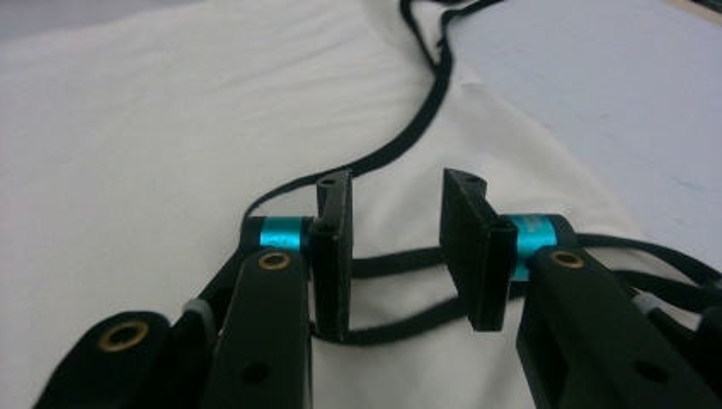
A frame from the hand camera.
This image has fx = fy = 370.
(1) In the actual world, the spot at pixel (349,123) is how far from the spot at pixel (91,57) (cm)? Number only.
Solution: 17.1
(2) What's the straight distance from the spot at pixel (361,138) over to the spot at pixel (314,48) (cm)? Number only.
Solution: 9.2
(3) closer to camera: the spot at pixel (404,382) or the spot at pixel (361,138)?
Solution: spot at pixel (404,382)
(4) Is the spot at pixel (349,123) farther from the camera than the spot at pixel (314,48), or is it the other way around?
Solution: spot at pixel (314,48)
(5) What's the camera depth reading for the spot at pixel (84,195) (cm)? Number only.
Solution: 16.4
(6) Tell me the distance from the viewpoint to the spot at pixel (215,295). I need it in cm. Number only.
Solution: 7.4
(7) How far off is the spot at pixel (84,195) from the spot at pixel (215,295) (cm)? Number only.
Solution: 13.2
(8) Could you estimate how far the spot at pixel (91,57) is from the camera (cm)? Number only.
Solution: 22.9
